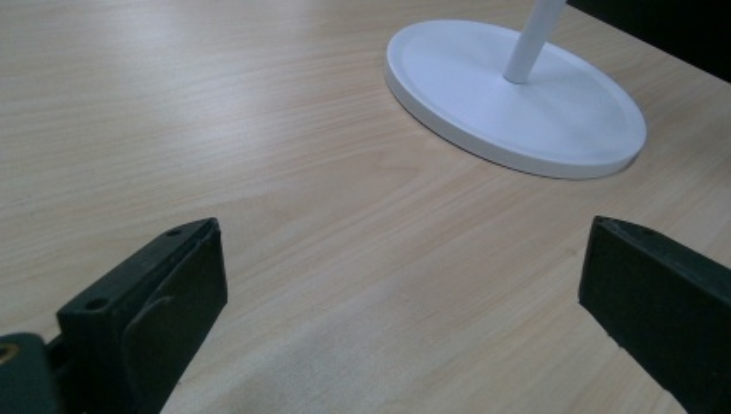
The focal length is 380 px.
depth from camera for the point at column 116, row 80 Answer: Around 0.230 metres
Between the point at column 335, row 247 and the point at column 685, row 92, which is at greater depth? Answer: The point at column 685, row 92
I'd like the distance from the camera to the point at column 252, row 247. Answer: Around 0.167 metres
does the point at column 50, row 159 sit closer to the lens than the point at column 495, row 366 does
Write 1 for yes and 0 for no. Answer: 0
